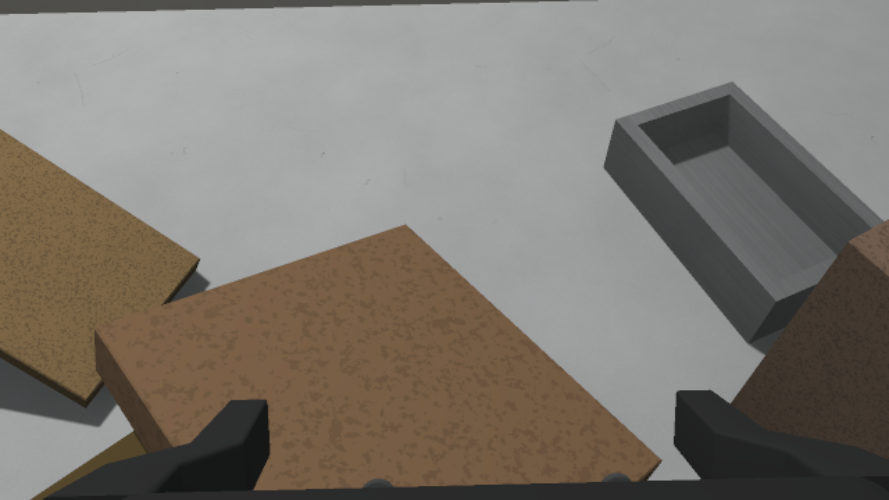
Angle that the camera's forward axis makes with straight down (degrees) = 38
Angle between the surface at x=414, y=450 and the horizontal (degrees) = 20
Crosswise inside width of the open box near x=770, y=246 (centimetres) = 4.4
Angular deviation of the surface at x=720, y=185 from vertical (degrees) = 90
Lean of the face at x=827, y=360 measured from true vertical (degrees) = 0
